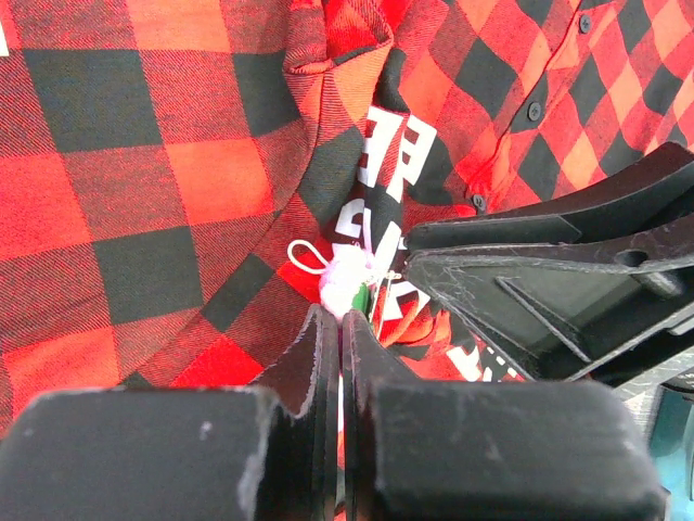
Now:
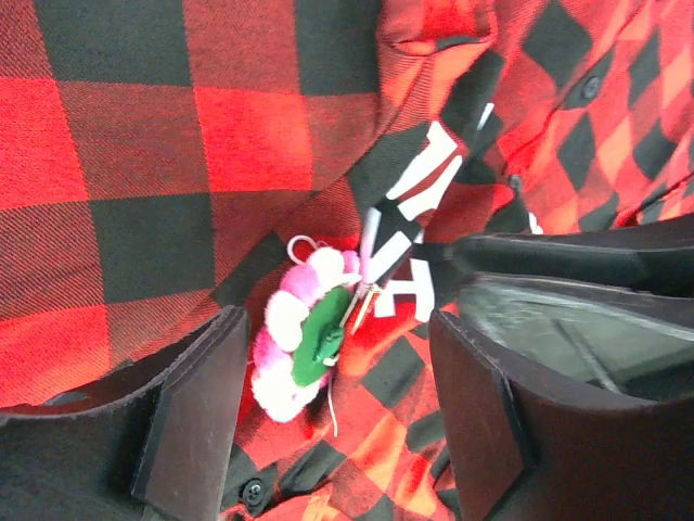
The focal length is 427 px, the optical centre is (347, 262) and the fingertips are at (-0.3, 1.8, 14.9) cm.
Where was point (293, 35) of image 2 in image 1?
[237, 94]
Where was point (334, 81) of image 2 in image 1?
[275, 120]
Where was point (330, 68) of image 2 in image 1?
[271, 111]
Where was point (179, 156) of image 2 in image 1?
[160, 199]
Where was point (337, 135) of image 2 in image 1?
[284, 160]
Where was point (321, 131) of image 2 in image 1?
[272, 161]
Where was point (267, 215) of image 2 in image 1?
[241, 239]
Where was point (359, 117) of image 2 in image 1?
[295, 140]
